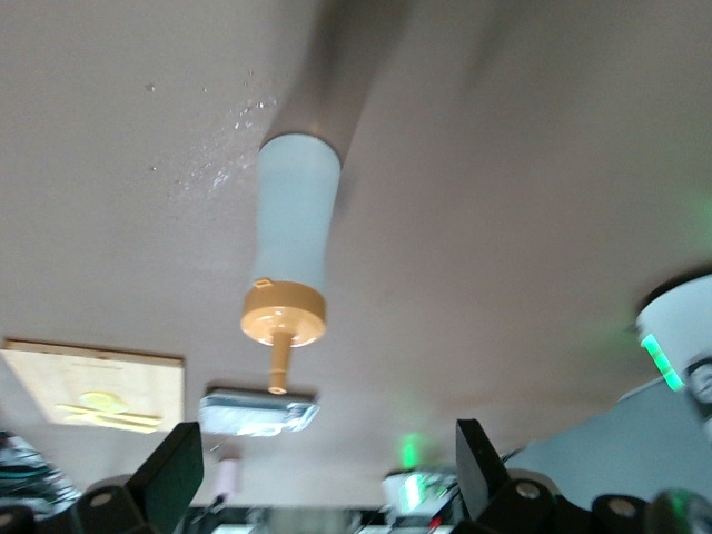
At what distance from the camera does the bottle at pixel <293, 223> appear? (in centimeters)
29.4 cm
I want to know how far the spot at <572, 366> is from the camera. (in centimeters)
71.9 cm
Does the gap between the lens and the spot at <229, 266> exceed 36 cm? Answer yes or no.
Yes
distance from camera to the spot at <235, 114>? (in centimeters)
32.7 cm
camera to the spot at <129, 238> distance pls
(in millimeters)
437 mm
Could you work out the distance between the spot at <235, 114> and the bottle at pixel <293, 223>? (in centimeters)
10.5 cm
